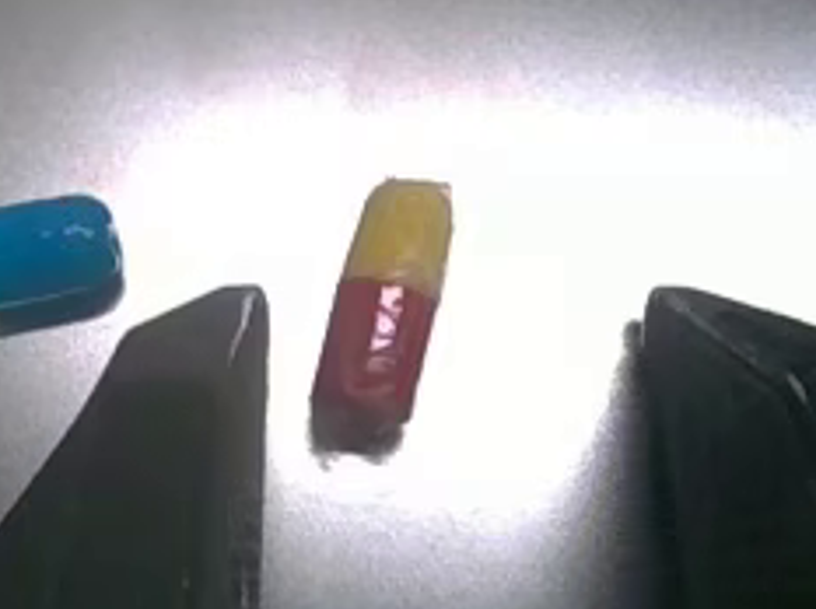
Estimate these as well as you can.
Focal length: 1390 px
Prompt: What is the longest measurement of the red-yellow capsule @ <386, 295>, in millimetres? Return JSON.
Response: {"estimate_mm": 21}

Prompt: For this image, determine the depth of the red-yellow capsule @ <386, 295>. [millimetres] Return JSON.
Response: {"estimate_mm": 100}

